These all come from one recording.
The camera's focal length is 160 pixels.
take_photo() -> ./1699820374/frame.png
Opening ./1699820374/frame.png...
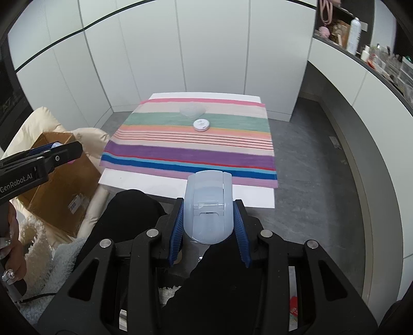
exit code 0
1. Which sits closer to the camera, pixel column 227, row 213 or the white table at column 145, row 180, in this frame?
pixel column 227, row 213
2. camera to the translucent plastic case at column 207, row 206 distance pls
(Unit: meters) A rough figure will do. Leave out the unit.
0.11
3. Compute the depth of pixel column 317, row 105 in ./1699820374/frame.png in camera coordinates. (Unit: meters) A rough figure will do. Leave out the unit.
1.44
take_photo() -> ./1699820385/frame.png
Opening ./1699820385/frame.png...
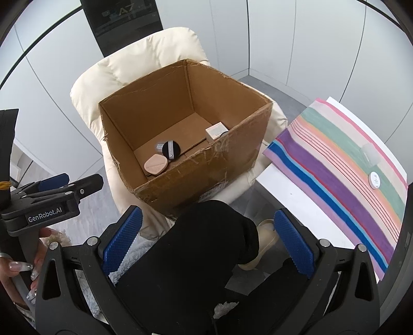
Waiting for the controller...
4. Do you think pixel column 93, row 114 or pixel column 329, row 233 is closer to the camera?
pixel column 329, row 233
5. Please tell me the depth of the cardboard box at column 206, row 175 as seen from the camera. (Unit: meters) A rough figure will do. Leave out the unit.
0.26
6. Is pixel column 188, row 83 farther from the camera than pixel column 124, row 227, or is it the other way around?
pixel column 188, row 83
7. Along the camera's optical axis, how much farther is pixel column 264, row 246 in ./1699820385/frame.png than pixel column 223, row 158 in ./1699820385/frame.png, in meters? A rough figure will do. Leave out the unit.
0.31
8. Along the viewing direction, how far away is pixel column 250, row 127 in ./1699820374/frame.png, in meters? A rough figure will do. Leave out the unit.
0.56
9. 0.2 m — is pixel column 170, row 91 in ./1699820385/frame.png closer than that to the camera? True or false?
False.
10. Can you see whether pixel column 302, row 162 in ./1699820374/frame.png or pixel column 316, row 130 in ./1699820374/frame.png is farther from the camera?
pixel column 316, row 130 in ./1699820374/frame.png
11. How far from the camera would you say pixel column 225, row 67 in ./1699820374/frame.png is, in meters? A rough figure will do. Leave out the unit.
0.99
